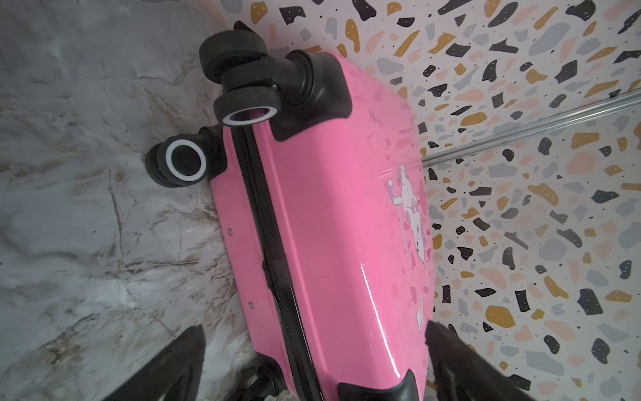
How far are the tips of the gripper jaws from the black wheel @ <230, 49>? It's 18.1 cm.
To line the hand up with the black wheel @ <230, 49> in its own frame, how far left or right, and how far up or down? Move 6.2 cm left and 11.0 cm up.
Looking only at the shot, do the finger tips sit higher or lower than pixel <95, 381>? In the shot, the finger tips appear higher than pixel <95, 381>.
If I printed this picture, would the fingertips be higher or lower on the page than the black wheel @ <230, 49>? The fingertips are lower in the picture.
